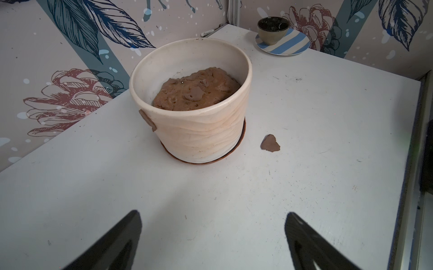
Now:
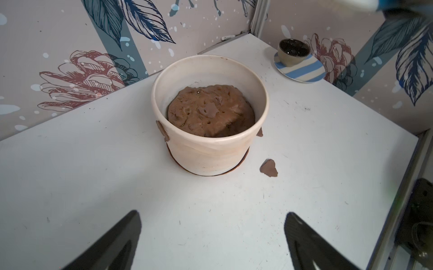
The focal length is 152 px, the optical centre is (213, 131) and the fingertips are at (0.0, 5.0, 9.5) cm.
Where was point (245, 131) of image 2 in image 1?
[230, 97]
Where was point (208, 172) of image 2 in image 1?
[206, 158]
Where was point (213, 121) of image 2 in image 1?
[200, 103]
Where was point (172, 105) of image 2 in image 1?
[157, 98]
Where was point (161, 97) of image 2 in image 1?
[142, 90]
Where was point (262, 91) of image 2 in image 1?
[244, 59]
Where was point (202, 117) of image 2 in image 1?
[189, 102]
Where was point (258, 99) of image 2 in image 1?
[242, 70]
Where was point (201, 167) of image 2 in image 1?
[197, 152]
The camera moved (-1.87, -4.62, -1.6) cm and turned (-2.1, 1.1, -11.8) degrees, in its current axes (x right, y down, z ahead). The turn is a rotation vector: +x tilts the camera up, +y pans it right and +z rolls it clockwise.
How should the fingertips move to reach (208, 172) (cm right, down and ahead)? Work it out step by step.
In image 1: (206, 158)
Lens distortion: small
Corrected for the turn = (206, 158) rotated by (2.1, -1.1, 11.8) degrees = (198, 150)
Parallax in y = 150 − 172 = -22 px
Pixels from centre = 150 − 131 = 19 px
Depth = (focal length × move down − pixels from centre × move ahead) ÷ parallax = (152 × (-4.62) − 19 × (-1.6)) ÷ (-22) = (-702.24 − (-30.4)) ÷ (-22) = -671.84 ÷ (-22) = 30.5 cm
Right of the camera ≈ -1.1 cm
Down from the camera ≈ 7.7 cm
Offset = (right, down, depth) − fingertips = (-1.1, 7.7, 30.5) − (0.0, 5.0, 9.5) = (-1.1, 2.7, 21.0) cm
Would closing now pinch that exact spot? no
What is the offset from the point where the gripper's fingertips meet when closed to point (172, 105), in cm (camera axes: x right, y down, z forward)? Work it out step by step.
In image 1: (157, 98)
Lens distortion: small
Corrected for the turn = (157, 98) rotated by (2.1, -1.1, 11.8) degrees = (162, 81)
Parallax in y = 81 − 105 = -24 px
Pixels from centre = 81 − 131 = -50 px
Depth = (focal length × move down − pixels from centre × move ahead) ÷ parallax = (152 × (-4.62) − (-50) × (-1.6)) ÷ (-24) = (-702.24 − 80) ÷ (-24) = -782.24 ÷ (-24) = 32.6 cm
Right of the camera ≈ -8.9 cm
Down from the camera ≈ -5.4 cm
Offset = (right, down, depth) − fingertips = (-8.9, -5.4, 32.6) − (0.0, 5.0, 9.5) = (-8.9, -10.4, 23.1) cm
Would closing now pinch that exact spot? no
